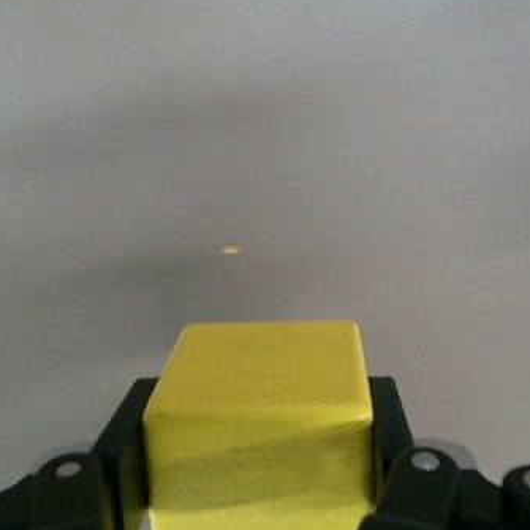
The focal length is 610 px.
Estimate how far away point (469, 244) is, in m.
0.340
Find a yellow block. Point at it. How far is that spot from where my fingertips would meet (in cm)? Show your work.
Where the fingertips would meet: at (264, 405), depth ≈ 16.4 cm
Yellow block: at (257, 418), depth ≈ 12.9 cm
Forward = object depth - fingertip depth = 12.9 - 16.4 = -3.5 cm
Right of the fingertips ≈ 0.1 cm
Down from the fingertips ≈ -1.0 cm
Straight-line distance = sqrt(forward^2 + right^2 + down^2) = sqrt((-3.5)^2 + 0.1^2 + (-1.0)^2) = 3.6 cm
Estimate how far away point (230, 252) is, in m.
0.344
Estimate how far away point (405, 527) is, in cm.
8.8
